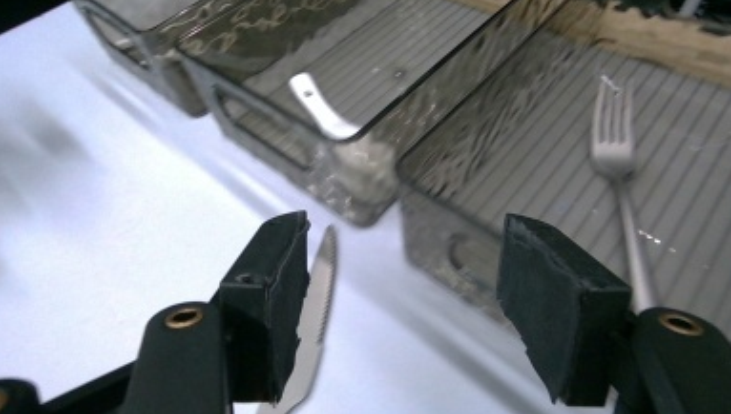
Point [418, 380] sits 19.8 centimetres from the camera.
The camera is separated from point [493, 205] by 25.0 centimetres.
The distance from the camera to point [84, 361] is 22.5 centimetres.
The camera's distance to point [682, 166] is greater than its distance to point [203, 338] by 18.9 centimetres.
